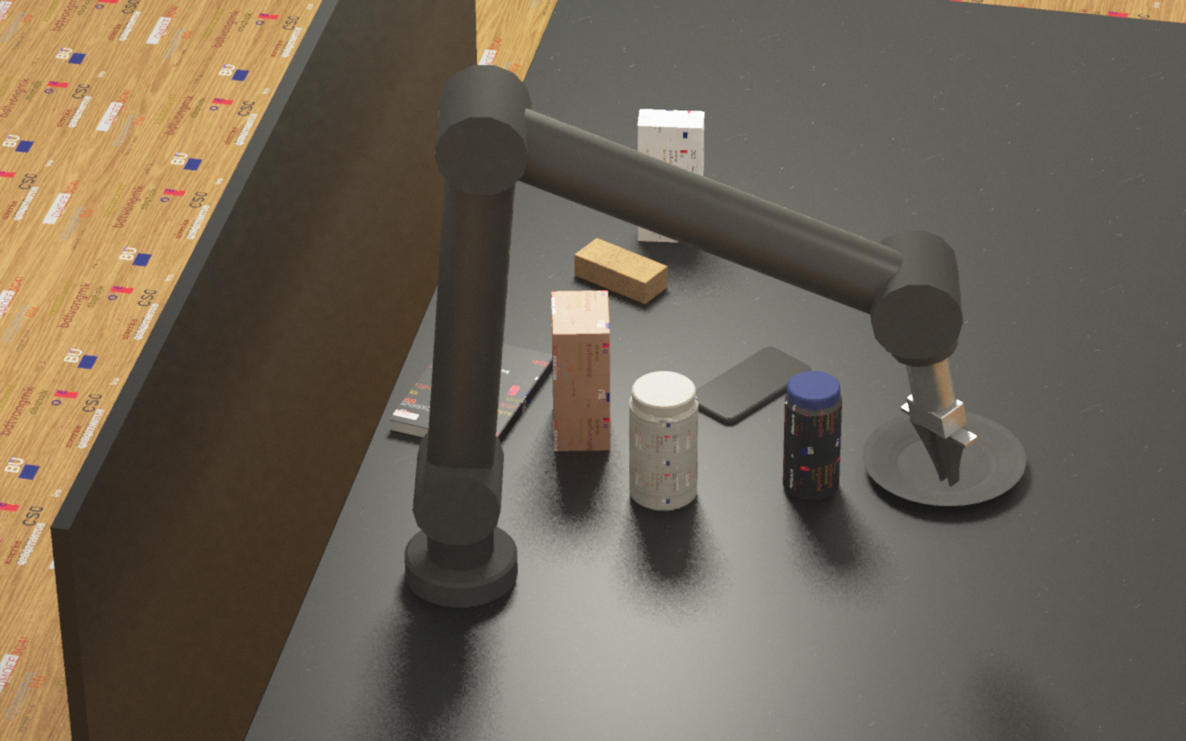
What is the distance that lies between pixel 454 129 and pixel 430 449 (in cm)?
43.9

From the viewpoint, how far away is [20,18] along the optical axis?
280.84 inches

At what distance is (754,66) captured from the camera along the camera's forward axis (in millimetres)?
5615

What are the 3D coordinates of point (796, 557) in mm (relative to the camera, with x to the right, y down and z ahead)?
(231, 212, 4727)

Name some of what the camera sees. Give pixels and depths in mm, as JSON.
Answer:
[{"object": "jar", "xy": [663, 441], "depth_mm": 4736}]

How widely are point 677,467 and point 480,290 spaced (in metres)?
0.44

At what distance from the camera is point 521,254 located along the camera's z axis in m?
5.24

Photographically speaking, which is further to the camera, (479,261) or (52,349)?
(52,349)

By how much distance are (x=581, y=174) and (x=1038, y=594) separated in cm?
75.6

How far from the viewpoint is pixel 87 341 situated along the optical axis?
6.33 m

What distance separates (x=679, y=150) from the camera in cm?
518.2

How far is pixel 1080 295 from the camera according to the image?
16.926ft

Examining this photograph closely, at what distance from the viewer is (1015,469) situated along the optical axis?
4840mm

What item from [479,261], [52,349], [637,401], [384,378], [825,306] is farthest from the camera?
[52,349]

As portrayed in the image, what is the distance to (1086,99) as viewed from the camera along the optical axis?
553.9cm

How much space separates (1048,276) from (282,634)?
3.464 feet

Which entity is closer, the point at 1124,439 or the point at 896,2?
the point at 1124,439

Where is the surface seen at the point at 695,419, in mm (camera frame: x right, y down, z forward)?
(117, 55, 4746)
